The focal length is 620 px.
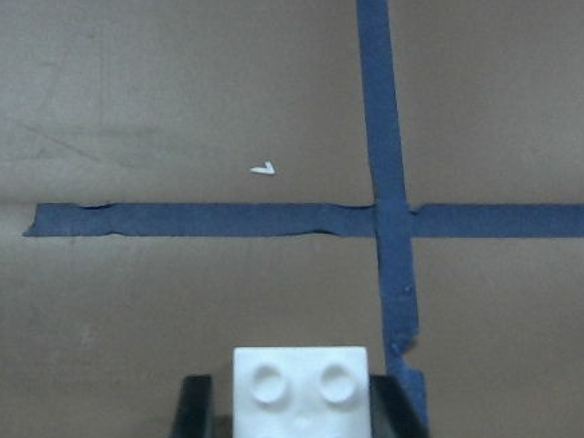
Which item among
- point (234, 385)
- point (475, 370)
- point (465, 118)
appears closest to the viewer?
point (234, 385)

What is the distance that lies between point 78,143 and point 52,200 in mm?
19

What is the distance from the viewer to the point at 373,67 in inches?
7.77

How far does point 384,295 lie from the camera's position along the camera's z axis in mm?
176

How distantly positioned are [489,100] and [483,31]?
0.082 feet

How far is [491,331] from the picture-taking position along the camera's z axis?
0.17 meters

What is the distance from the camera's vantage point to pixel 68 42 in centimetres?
19.5

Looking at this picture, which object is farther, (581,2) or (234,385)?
(581,2)

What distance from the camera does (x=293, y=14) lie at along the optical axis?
0.663 ft

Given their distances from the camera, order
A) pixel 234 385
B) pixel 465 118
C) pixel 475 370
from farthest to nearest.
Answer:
pixel 465 118 → pixel 475 370 → pixel 234 385

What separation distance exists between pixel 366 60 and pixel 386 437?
0.12 metres

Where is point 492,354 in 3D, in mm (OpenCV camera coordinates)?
(53, 36, 173)

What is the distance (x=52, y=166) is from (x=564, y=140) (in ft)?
0.51

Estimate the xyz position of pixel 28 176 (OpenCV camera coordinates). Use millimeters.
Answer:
(-79, -13, 181)

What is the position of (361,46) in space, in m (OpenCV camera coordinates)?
(0.022, -0.056, 0.200)

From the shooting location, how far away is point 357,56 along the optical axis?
7.81 inches

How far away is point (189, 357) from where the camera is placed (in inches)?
6.63

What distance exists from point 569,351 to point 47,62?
0.18 m

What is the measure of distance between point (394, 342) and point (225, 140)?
7.6cm

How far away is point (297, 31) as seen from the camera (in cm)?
20.0

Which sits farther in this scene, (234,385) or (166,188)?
(166,188)

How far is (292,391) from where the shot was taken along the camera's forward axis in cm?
14.6

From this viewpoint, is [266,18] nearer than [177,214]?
No
